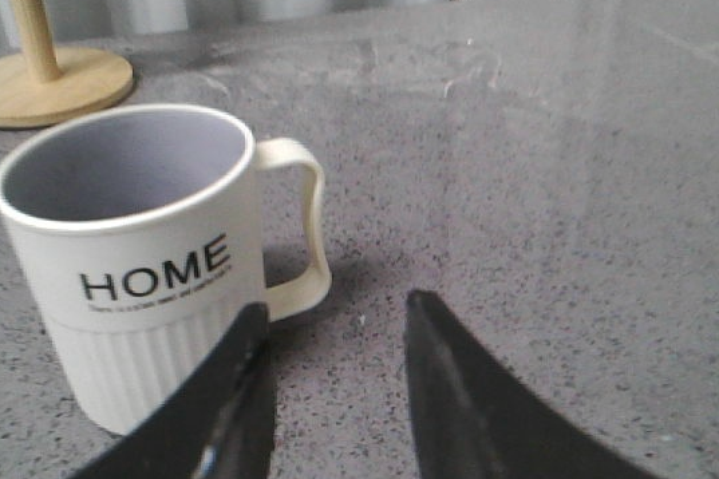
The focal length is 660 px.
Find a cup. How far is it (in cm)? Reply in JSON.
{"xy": [126, 236], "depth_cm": 18.7}
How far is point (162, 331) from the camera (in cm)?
20.8
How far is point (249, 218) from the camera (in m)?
0.22
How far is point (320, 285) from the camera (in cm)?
27.3
